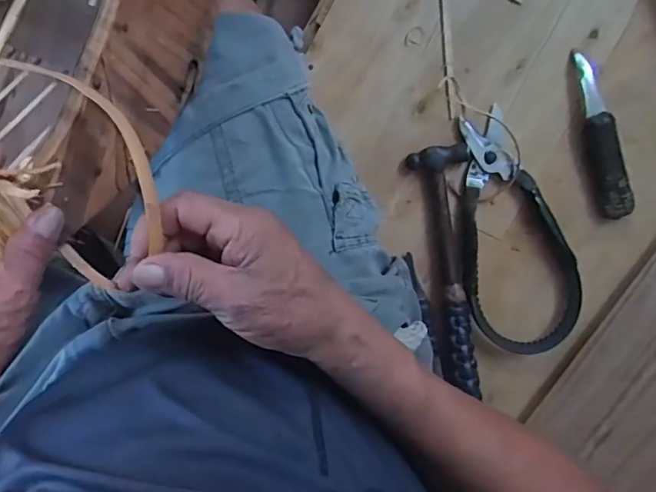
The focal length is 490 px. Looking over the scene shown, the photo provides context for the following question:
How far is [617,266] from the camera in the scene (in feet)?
1.468

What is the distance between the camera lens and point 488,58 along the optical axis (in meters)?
0.435

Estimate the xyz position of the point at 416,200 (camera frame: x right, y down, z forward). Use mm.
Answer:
(82, -42, 456)

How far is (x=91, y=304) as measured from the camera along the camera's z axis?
0.363m

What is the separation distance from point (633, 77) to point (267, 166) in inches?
12.89

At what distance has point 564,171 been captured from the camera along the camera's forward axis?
44.4cm

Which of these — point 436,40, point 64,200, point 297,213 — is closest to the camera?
point 64,200

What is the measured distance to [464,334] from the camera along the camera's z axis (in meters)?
0.447

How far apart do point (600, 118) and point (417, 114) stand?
0.153 m

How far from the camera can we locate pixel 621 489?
14.38 inches

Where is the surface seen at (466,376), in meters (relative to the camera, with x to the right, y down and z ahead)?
(0.126, 0.119, 0.449)

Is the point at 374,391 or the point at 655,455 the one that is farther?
the point at 655,455

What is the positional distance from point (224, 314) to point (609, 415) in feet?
1.117

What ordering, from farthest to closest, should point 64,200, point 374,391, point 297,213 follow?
point 297,213 → point 64,200 → point 374,391

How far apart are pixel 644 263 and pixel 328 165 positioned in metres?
0.295

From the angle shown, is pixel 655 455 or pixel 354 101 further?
pixel 354 101

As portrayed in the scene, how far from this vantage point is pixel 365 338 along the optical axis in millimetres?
264

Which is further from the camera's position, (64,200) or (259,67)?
(259,67)

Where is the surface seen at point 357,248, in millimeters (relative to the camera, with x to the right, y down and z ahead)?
(23, 2, 381)

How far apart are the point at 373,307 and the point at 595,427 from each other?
0.222 m

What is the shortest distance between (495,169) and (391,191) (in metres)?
0.093

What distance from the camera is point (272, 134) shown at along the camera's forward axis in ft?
1.160

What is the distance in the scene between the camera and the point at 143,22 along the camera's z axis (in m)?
0.305
